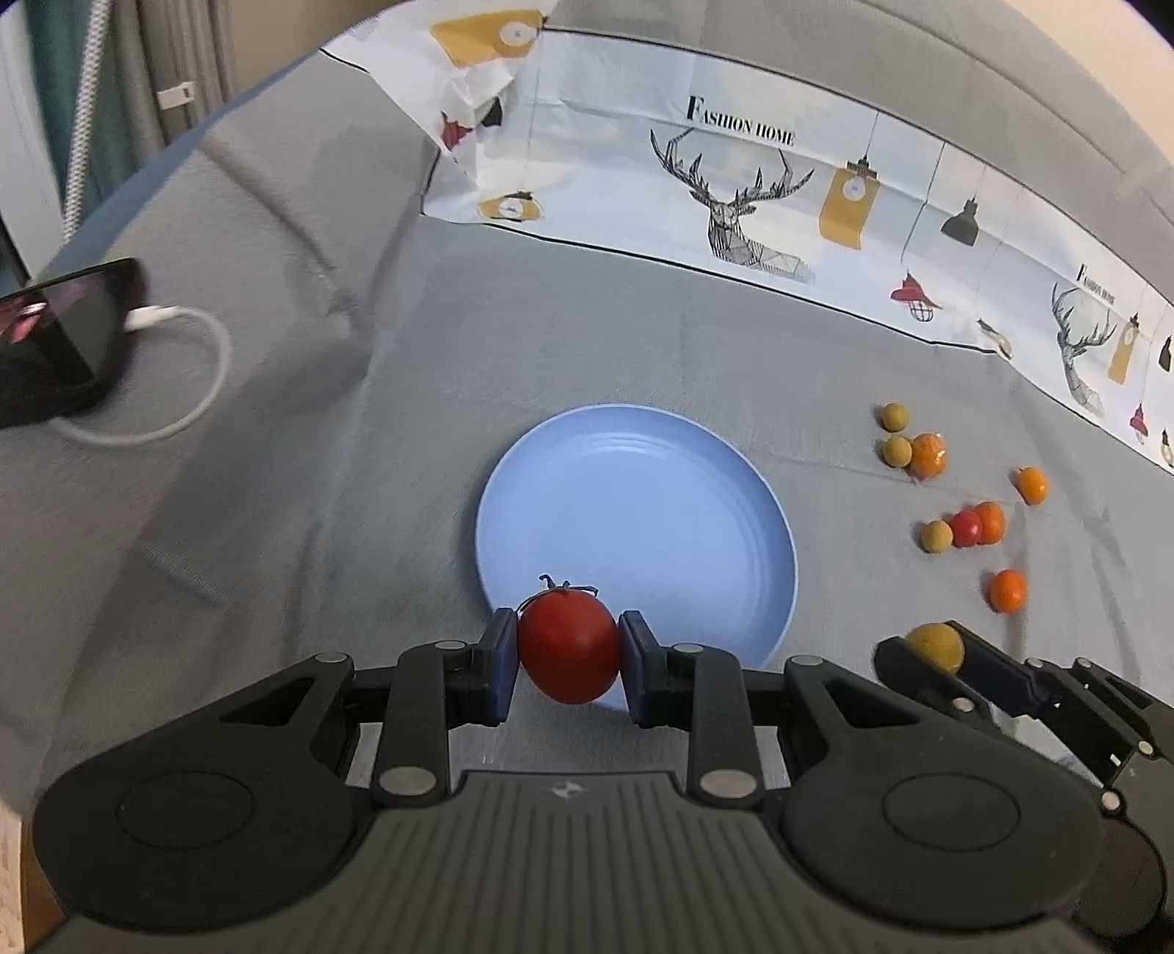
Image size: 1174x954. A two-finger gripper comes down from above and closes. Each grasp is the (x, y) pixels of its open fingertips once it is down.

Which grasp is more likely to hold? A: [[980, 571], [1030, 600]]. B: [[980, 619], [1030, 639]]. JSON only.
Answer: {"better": "A", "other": "misses"}

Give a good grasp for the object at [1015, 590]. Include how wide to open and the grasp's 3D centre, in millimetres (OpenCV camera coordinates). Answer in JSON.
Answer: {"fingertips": [[1000, 622], [1012, 564]], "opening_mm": 66, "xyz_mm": [370, 86, 350]}

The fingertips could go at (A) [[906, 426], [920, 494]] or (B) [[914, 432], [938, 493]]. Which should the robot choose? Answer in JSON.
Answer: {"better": "B", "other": "blocked"}

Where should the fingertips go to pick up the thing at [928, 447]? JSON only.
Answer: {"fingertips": [[878, 428], [944, 489]]}

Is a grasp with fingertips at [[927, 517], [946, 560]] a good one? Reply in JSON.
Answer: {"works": true}

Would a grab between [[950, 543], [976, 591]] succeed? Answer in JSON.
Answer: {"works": false, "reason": "misses"}

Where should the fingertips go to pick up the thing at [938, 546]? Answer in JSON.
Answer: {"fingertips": [[919, 514], [947, 564]]}

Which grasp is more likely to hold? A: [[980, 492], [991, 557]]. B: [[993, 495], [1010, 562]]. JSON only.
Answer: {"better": "A", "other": "slips"}

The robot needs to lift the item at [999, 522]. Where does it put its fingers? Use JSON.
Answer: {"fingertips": [[972, 485], [997, 564]]}

